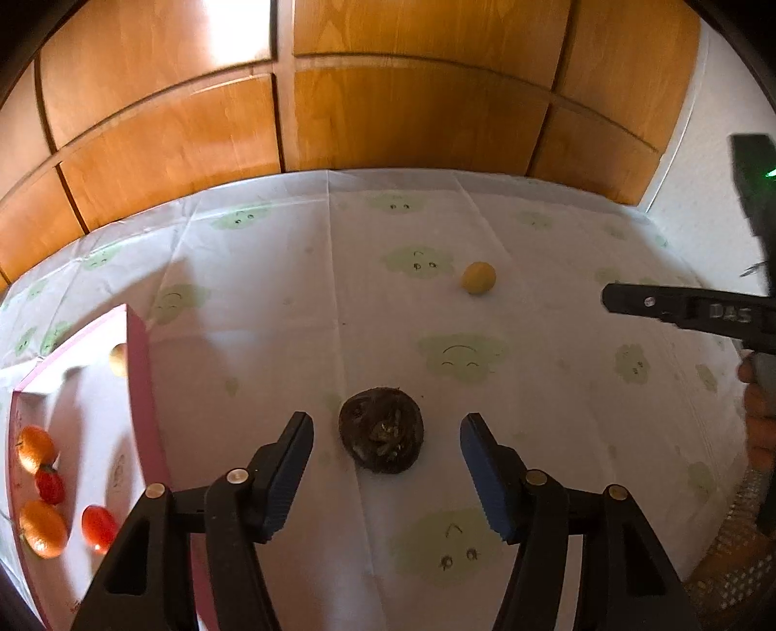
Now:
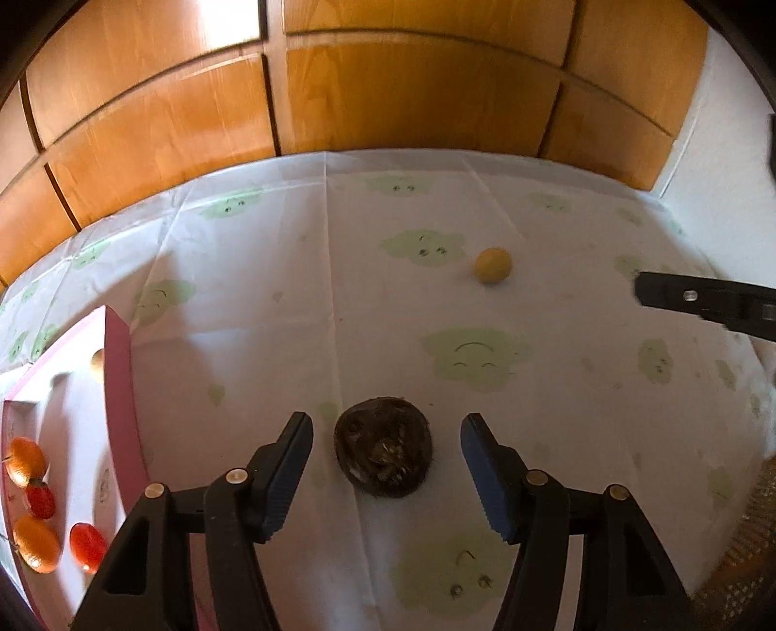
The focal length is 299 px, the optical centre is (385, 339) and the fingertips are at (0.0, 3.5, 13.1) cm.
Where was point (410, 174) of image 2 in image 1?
[406, 194]
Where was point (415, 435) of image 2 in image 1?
[409, 418]
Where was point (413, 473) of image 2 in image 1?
[407, 451]
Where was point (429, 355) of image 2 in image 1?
[422, 355]
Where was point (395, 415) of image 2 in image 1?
[392, 401]
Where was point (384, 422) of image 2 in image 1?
[383, 406]
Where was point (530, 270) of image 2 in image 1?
[514, 282]
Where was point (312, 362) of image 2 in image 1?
[318, 360]
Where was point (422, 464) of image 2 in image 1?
[414, 443]
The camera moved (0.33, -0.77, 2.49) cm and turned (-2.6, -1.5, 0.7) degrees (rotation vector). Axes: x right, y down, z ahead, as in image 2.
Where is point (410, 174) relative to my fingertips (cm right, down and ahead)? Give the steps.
Match in image 1: (406, 194)
Lens distortion: too large to triangulate
Estimated depth ≈ 27.7 cm
Right of the camera ≈ 2.6 cm
Down from the camera ≈ -17.1 cm
From the fingertips = (right, down, depth) − fingertips = (2.6, -17.1, 27.7) − (0.0, 3.5, 13.1) = (2.6, -20.6, 14.6) cm
Is that point where the fingertips would close? no
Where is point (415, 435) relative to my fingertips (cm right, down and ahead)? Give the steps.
Match in image 1: (409, 418)
Lens distortion: small
Corrected for the turn = (409, 418) rotated by (2.6, 1.5, -0.7) degrees = (417, 403)
Shift in y = 403 − 435 = -32 px
Pixels from centre = 403 − 339 = 64 px
Depth = (focal length × move down − pixels from centre × move ahead) ÷ shift = (299 × (-0.77) − 64 × 2.49) ÷ (-32) = (-230.23 − 159.36) ÷ (-32) = -389.59 ÷ (-32) = 12.2 cm
Right of the camera ≈ 1.3 cm
Down from the camera ≈ 4.1 cm
From the fingertips = (right, down, depth) − fingertips = (1.3, 4.1, 12.2) − (0.0, 3.5, 13.1) = (1.3, 0.6, -0.9) cm
Is that point where the fingertips would close? yes
